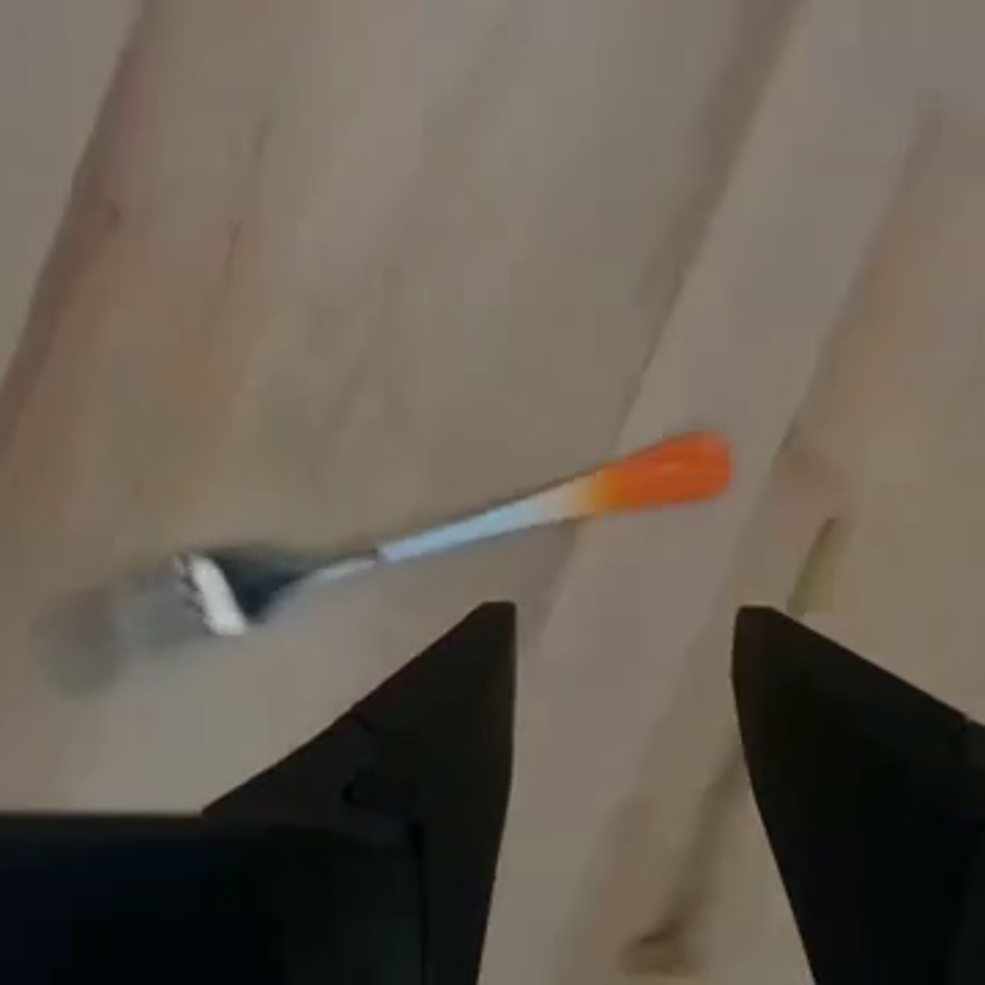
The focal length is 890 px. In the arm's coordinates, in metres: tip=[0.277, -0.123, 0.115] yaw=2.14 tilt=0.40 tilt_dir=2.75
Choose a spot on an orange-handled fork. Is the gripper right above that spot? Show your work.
Orange-handled fork: at (417, 537)
Going straight down, the gripper lands at: (441, 517)
Gap right in the picture ≈ -0.006 m
Gap up in the picture ≈ -0.004 m
Picture right, in the arm's axes = (cos(yaw), sin(yaw)) = (cos(2.14), sin(2.14)) = (-0.539, 0.842)
Picture up, in the arm's axes = (-sin(yaw), cos(yaw)) = (-0.842, -0.539)
Move = gap right × picture right + gap up × picture up = -0.006 × (-0.539, 0.842) + (-0.004) × (-0.842, -0.539) = (0.007, -0.003) m
New position = tip + move = (0.277, -0.123) + (0.007, -0.003) = (0.284, -0.126) m
Length of the move = √(0.007² + (-0.003)²) = 0.008 m
Lined up (within 0.02 m)? 0.008 < 0.02, so yes
